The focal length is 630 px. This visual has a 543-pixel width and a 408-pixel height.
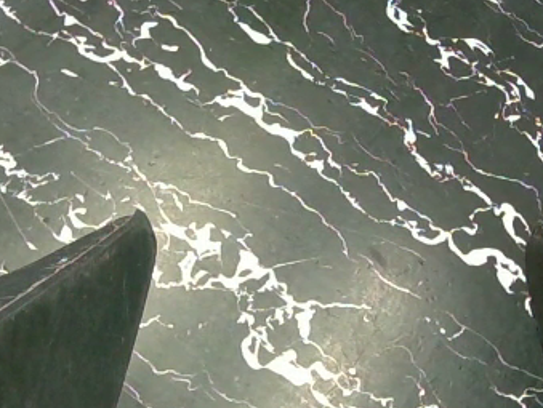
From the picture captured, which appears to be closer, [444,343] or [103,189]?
[103,189]

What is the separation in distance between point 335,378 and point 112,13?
289 mm

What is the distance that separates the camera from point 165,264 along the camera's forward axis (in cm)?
40.4

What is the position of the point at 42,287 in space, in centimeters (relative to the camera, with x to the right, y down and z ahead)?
(-3.6, 1.3, 10.6)

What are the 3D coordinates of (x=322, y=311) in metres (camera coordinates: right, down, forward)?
(0.035, 0.070, 0.420)

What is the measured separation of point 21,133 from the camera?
0.405 metres

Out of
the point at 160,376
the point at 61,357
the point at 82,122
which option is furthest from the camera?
the point at 82,122

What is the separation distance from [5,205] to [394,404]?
0.272 metres

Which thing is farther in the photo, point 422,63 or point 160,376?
point 422,63

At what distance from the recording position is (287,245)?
427mm

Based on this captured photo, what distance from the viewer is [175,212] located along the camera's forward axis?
0.415 m

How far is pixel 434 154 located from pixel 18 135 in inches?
11.41

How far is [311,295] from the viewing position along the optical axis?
0.421m

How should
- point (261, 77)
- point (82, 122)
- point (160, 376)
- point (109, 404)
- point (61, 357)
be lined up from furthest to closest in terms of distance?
point (261, 77), point (82, 122), point (160, 376), point (109, 404), point (61, 357)

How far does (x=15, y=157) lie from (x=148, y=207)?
84 millimetres

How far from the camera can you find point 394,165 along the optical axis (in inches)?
18.22

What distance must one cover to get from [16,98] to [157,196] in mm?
107

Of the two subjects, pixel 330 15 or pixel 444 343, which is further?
pixel 330 15

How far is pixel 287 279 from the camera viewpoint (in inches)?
16.55

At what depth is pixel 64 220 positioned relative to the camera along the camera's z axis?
397 mm

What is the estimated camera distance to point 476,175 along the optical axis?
1.569 feet

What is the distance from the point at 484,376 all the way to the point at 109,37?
0.350 meters

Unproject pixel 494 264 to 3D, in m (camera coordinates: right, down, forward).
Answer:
(0.167, 0.046, 0.461)
